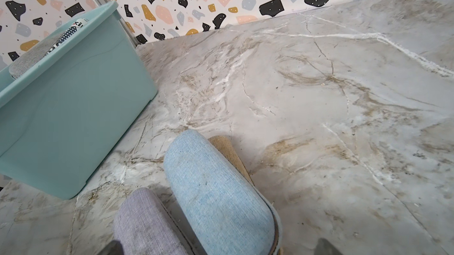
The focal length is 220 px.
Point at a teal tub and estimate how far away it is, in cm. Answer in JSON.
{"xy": [39, 127], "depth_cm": 30.8}
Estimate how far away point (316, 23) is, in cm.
39.9
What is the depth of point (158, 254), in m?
0.204
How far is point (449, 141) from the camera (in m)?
0.196
